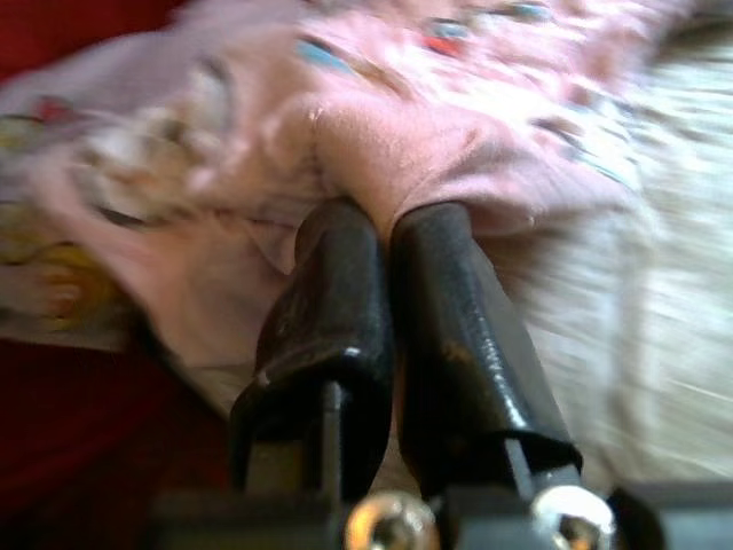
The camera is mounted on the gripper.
Give me the direct distance from the surface at [111, 79] to the surface at [54, 270]. I need it in cm. Answer in a sentence.
Answer:
The direct distance between the surface at [111, 79] and the surface at [54, 270] works out to 21.5 centimetres.
Need the camera-distance difference: the surface at [111, 79] minus the surface at [623, 526]. I need it in cm. Answer in a sentence.
Answer:
The front-to-back separation from the surface at [623, 526] back to the surface at [111, 79] is 39.7 centimetres.
The surface at [288, 473] closer than the surface at [273, 535]? Answer yes or no.
Answer:
no
